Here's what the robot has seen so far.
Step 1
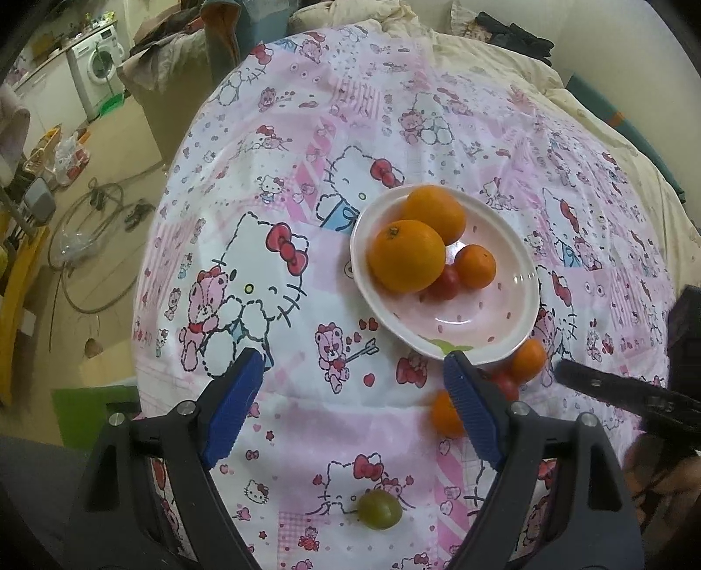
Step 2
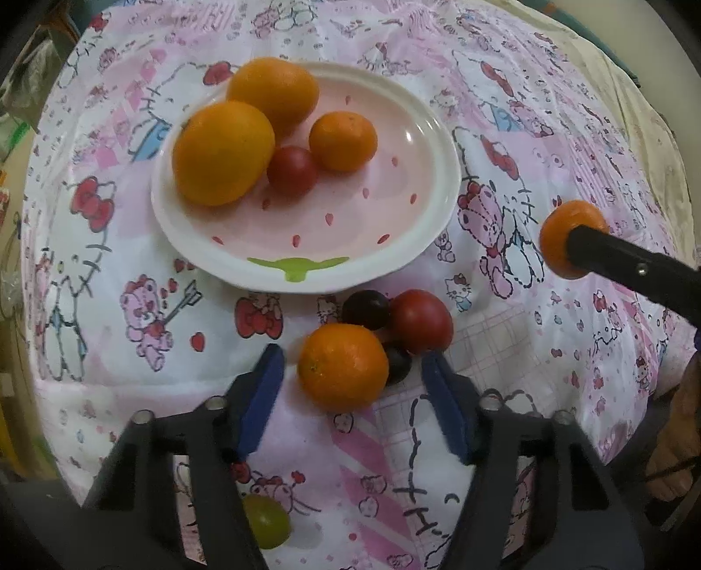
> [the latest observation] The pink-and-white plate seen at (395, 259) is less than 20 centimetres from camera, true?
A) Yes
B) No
A
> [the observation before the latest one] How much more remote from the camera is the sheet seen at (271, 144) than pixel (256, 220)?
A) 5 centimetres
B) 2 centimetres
A
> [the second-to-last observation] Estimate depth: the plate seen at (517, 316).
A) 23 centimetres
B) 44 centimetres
A
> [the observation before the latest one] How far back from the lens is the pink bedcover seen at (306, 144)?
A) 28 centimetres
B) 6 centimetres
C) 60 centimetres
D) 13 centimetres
A
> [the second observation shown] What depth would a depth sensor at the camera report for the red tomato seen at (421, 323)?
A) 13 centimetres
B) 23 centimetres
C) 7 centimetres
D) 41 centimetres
A
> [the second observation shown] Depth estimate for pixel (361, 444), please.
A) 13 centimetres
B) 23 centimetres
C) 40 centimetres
A
